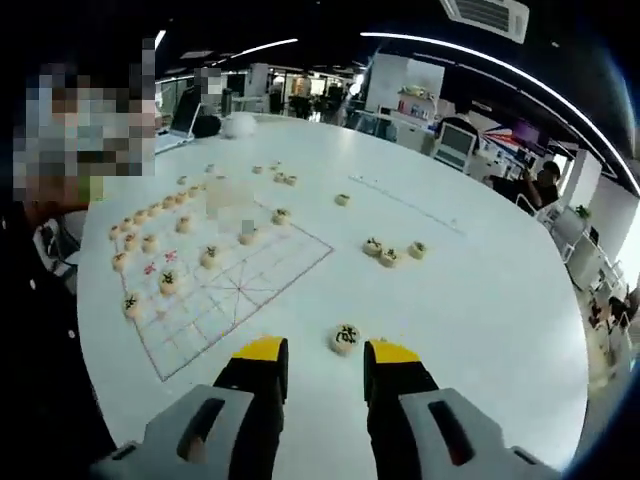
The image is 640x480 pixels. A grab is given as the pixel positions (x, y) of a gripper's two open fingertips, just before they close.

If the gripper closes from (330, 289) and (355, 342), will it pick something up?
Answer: No

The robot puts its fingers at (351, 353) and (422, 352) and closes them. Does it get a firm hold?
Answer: No

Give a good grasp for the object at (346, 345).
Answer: [[321, 329], [367, 351]]

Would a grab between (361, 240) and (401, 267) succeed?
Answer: Yes

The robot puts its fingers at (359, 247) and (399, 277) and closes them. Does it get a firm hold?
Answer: No

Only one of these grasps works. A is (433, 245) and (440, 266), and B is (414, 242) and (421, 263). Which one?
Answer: B

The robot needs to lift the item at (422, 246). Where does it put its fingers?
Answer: [[402, 243], [430, 259]]

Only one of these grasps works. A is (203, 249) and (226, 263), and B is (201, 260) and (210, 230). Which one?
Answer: A

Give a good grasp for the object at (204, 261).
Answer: [[198, 255], [226, 261]]

